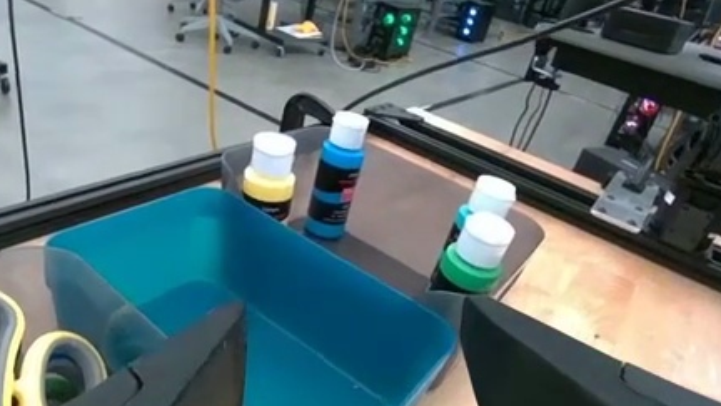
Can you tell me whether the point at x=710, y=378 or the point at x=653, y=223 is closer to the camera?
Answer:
the point at x=710, y=378
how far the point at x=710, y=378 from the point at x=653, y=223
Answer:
0.7ft
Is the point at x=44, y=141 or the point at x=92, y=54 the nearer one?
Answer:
the point at x=44, y=141
